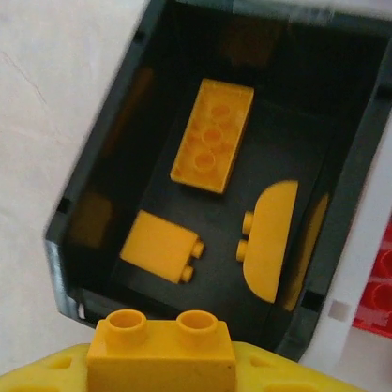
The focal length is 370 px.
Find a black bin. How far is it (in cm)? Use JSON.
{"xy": [85, 216], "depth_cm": 18.1}
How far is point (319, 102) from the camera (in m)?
0.208
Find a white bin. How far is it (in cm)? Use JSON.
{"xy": [385, 159], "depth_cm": 14.3}
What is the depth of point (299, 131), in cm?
22.4
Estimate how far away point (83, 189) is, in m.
0.170
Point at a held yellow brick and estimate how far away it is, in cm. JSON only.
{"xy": [161, 371], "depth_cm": 7.4}
